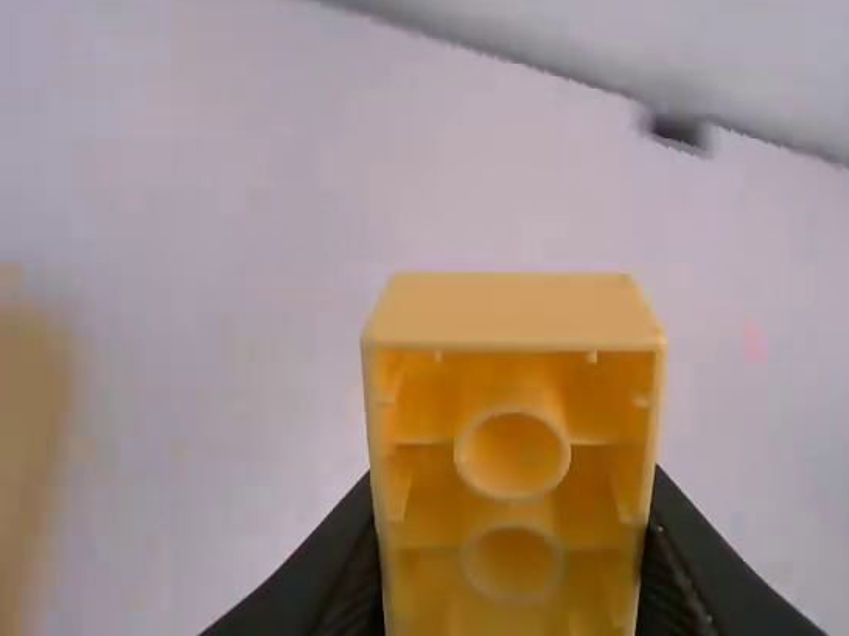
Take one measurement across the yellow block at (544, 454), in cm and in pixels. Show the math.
Actual size ≈ 3.2 cm
Edge pixels: (369, 454), (656, 454)
Size in pixels = 656 - 369 = 287 px
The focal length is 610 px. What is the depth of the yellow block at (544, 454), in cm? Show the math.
Distance from the camera = focal length * actual size / size in pixels = 610 * 3.2 / 287 = 6.8 cm
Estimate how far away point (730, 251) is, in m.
0.439
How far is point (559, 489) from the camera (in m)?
0.072
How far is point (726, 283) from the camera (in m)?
0.430
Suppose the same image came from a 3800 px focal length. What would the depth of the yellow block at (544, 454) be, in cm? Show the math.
Distance from the camera = focal length * actual size / size in pixels = 3800 * 3.2 / 287 = 42.4 cm
